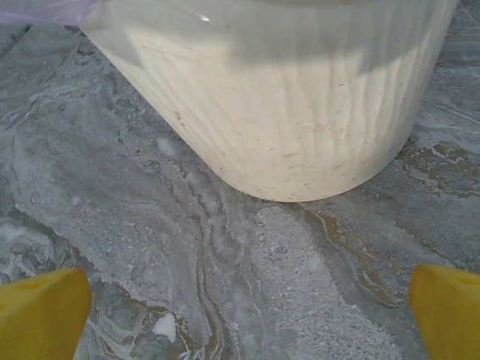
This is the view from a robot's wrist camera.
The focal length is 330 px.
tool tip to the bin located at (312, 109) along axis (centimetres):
7.5
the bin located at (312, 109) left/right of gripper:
right
